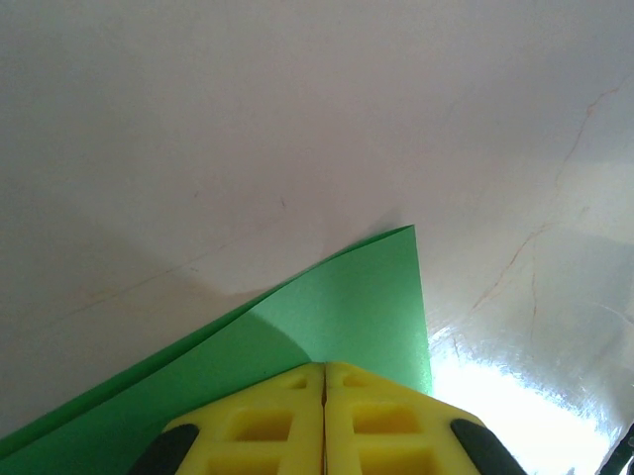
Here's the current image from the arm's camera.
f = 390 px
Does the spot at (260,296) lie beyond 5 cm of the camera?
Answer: yes
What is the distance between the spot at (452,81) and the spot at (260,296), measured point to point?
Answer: 6.8 cm
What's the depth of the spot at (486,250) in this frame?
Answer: 12.2 cm
